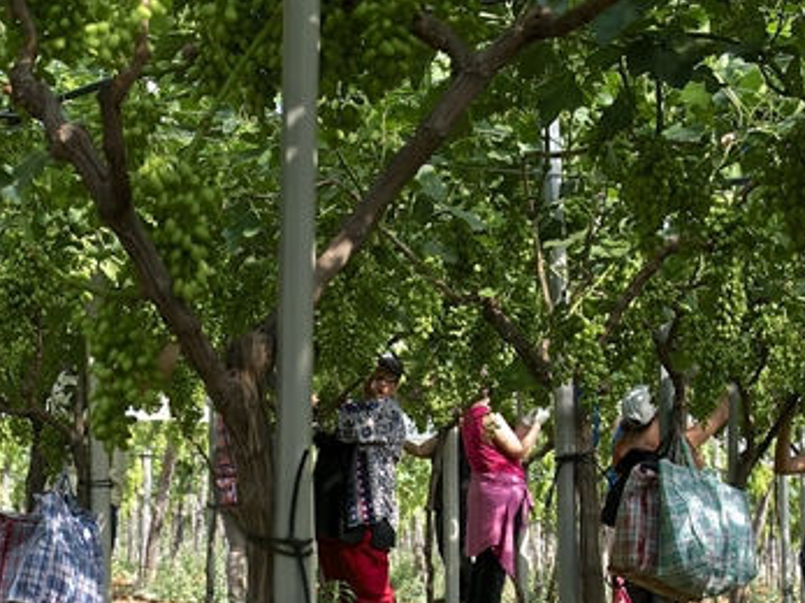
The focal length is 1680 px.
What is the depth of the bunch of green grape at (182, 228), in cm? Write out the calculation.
Edges: (149, 160), (204, 296)
Physical size ~ 21.8 cm
Size in pixels = sqrt((204 - 149)**2 + (296 - 160)**2) = 147 px
Depth = focal length * physical size / size in pixels = 1680 * 21.8 / 147 = 249.1 cm
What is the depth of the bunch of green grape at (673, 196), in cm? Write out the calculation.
Edges: (661, 134), (661, 235)
Physical size ~ 20.9 cm
Size in pixels = 235 - 134 = 101 px
Depth = focal length * physical size / size in pixels = 1680 * 20.9 / 101 = 347.6 cm
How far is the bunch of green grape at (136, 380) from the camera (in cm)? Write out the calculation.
Edges: (111, 289), (122, 449)
Physical size ~ 24.3 cm
Size in pixels = sqrt((122 - 111)**2 + (449 - 289)**2) = 160 px
Depth = focal length * physical size / size in pixels = 1680 * 24.3 / 160 = 255.2 cm
